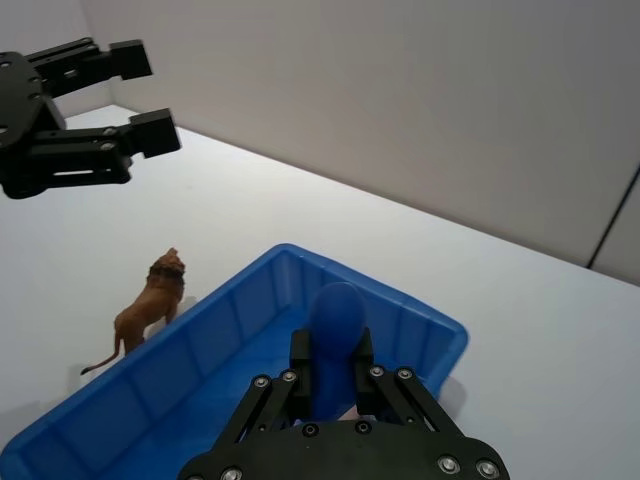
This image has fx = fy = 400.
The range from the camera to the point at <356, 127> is 53.5 cm.
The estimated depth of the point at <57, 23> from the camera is 74.4 cm.
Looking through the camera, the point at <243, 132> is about 68.0 cm away.
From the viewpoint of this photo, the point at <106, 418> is 25.6 cm away.
